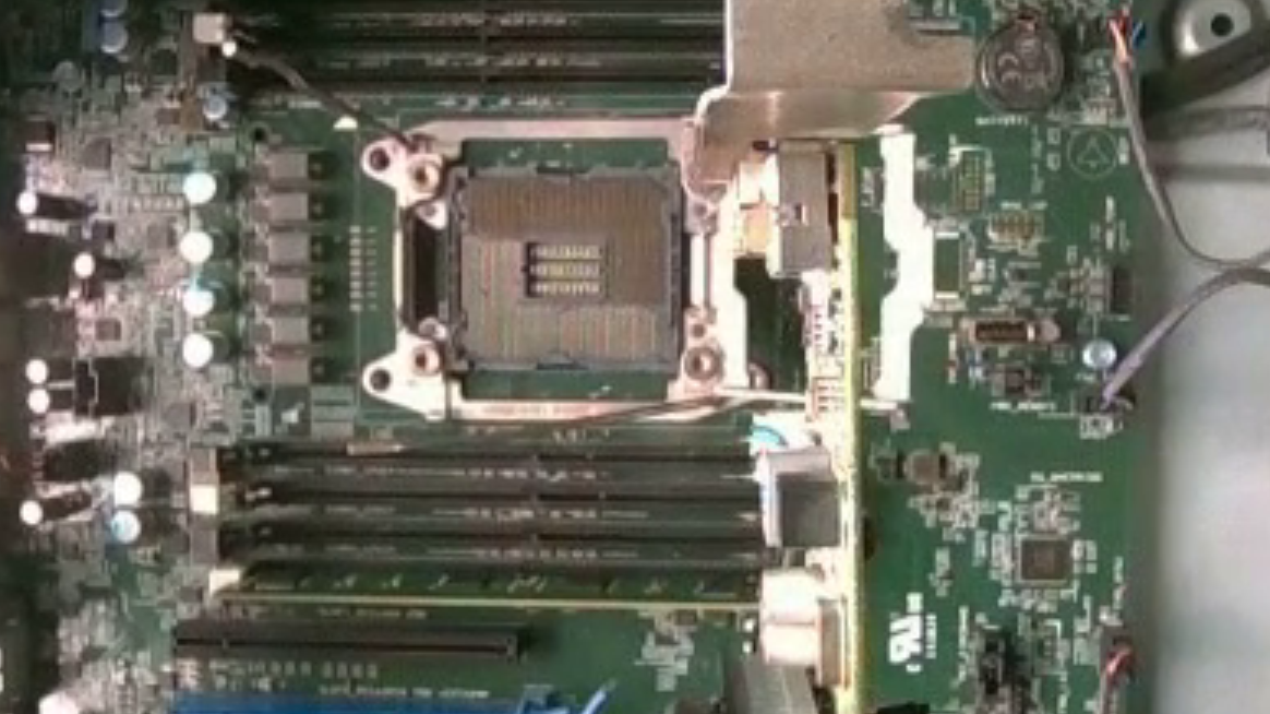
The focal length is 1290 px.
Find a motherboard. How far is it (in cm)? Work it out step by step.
Location: (453, 430)
Edge pixels: (28, 462), (1096, 401)
Size in pixels = √((1096 - 28)² + (462 - 401)²) = 1070 px
Physical size ≈ 26.8 cm
Depth = focal length × physical size / size in pixels = 1290 × 26.8 / 1070 = 32.3 cm
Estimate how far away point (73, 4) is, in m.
0.330
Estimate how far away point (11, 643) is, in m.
0.331
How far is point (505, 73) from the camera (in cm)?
32.4
